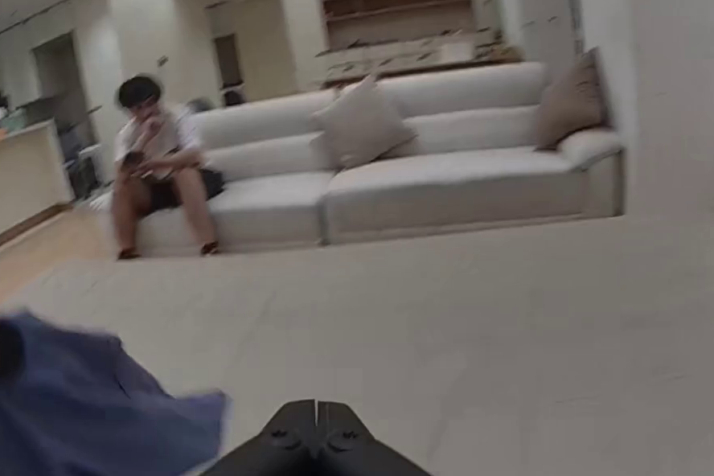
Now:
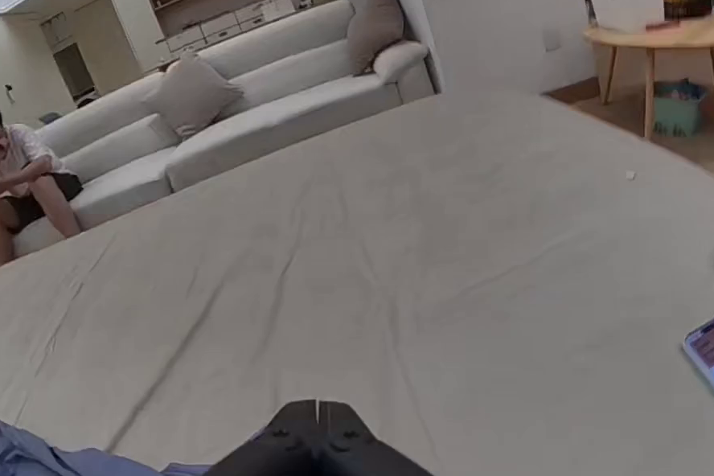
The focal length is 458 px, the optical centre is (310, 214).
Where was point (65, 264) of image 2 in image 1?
[218, 294]
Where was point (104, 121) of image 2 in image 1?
[263, 126]
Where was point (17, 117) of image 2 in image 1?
[172, 97]
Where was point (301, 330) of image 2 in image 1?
out of view
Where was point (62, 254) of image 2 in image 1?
[213, 277]
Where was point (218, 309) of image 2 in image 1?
[440, 444]
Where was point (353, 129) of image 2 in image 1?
[569, 231]
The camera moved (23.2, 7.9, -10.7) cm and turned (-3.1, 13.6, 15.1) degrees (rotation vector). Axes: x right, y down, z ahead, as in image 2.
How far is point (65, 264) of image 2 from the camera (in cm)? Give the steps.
Match in image 1: (218, 294)
Lens distortion: too large to triangulate
Estimated depth ≈ 105.1 cm
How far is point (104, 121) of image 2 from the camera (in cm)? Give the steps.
Match in image 1: (263, 126)
Lens distortion: too large to triangulate
Estimated depth ≈ 257.7 cm
